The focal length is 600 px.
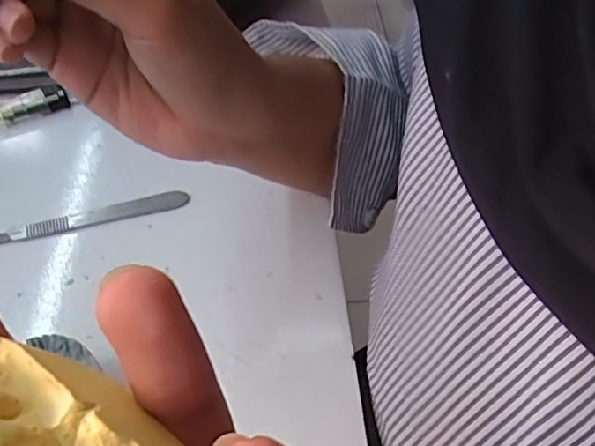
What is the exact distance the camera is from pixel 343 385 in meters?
0.29

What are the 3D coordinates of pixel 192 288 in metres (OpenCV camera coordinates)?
(-0.055, 0.035, 0.316)

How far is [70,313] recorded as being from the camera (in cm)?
30.4

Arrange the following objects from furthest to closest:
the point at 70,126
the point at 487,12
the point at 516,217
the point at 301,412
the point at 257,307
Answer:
the point at 70,126 → the point at 257,307 → the point at 301,412 → the point at 487,12 → the point at 516,217

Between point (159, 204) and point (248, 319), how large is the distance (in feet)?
0.31

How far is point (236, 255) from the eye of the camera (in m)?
0.33

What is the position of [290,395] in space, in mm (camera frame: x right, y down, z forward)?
(-3, 81, 283)

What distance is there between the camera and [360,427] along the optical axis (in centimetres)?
27.5

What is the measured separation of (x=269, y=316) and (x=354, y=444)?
74 millimetres

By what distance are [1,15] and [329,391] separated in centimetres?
20.5

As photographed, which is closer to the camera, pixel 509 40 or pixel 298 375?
pixel 509 40

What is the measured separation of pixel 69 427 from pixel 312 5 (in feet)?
1.75

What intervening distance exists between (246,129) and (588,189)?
14.4cm

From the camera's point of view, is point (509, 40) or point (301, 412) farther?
point (301, 412)

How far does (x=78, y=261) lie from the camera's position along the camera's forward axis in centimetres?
32.1

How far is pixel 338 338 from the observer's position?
0.30 meters

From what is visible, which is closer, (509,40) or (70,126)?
(509,40)

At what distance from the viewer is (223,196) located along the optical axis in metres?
0.36

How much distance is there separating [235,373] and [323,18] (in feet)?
1.36

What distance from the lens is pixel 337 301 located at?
0.31 meters

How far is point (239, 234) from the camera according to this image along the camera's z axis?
1.127ft

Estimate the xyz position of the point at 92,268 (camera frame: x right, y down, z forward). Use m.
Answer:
(-0.110, 0.024, 0.321)

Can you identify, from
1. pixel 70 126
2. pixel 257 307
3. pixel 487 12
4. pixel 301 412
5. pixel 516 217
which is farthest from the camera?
pixel 70 126
